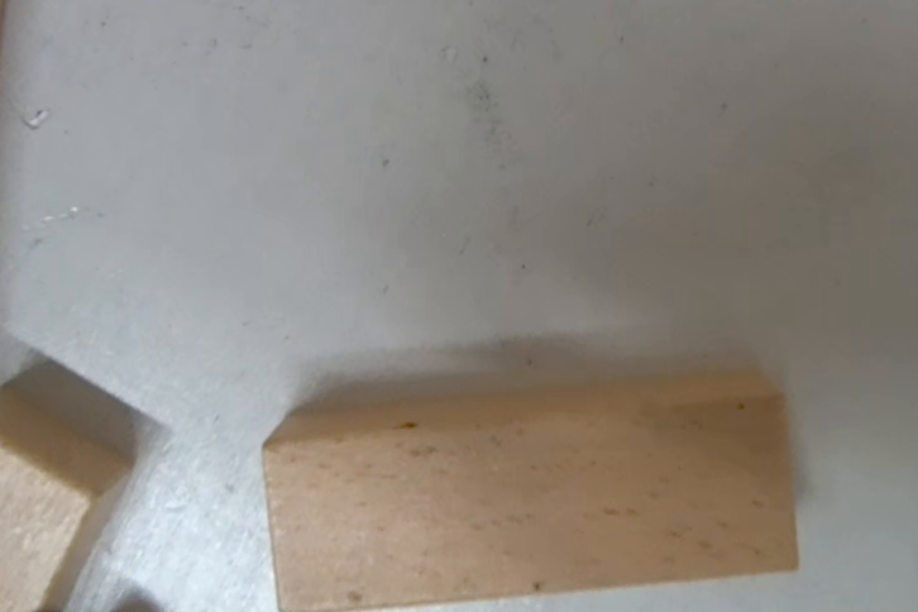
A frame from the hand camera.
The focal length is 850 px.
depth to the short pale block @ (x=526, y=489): 15.2 cm
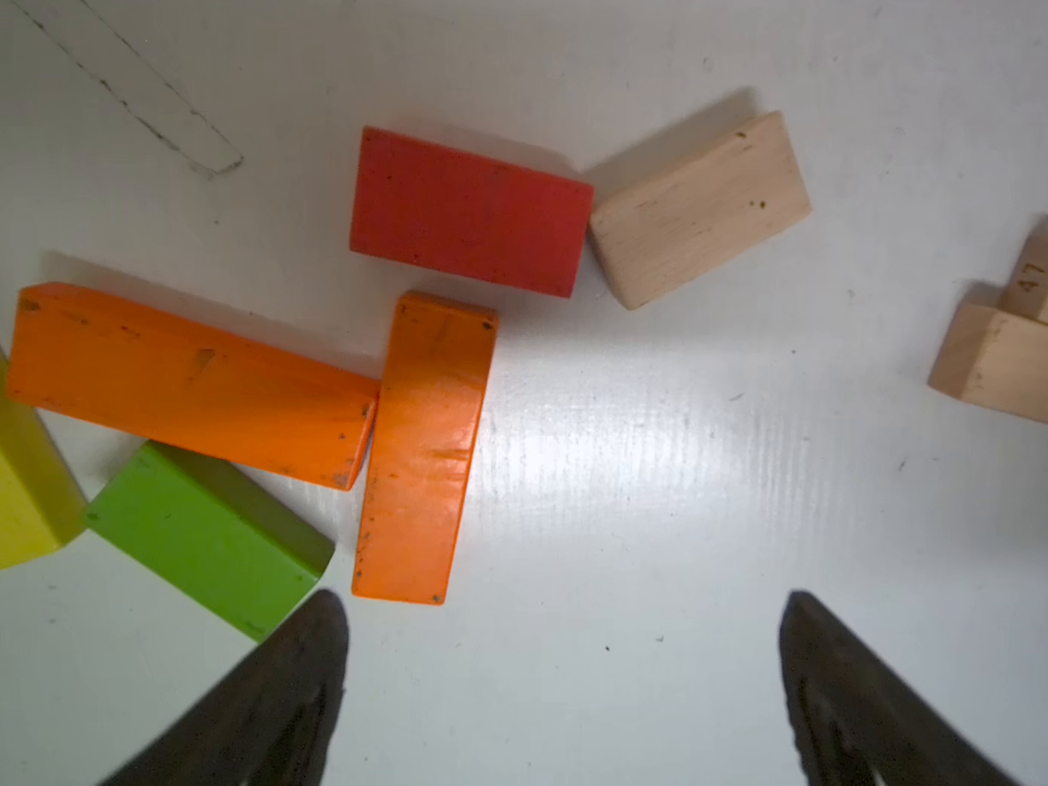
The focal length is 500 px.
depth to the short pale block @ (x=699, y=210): 13.7 cm
